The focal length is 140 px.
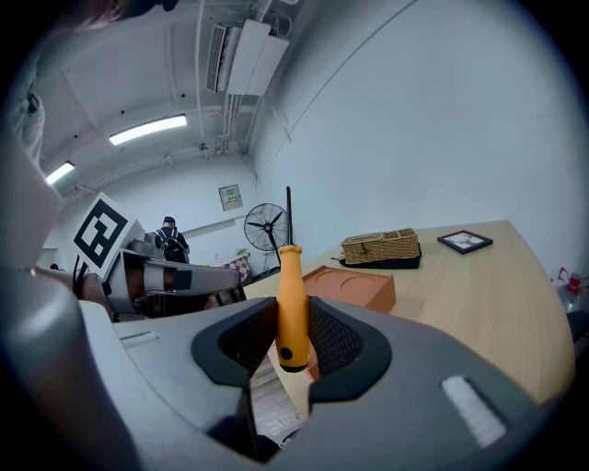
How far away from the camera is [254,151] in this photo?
2.66 meters

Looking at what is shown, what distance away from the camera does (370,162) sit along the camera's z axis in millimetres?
848

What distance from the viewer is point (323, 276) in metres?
0.41

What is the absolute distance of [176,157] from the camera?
2155 mm

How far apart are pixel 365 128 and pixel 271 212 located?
176.1 cm

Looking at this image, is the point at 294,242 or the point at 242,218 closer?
the point at 294,242

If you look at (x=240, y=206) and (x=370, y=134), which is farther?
(x=240, y=206)

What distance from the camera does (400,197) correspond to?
749 millimetres

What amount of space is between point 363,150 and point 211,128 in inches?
107.73

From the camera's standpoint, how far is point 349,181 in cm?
106.4

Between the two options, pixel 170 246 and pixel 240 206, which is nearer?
pixel 170 246

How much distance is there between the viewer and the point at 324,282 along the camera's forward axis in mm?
366

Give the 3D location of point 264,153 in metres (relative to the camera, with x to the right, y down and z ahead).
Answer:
(-0.566, -1.414, 2.291)

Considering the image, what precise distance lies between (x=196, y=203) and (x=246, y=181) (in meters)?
1.20

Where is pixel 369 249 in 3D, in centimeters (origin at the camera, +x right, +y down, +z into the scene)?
(29.2, 7.4, 50.9)

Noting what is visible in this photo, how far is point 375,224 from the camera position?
97.3 cm

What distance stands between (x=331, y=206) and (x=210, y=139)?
274.5 centimetres

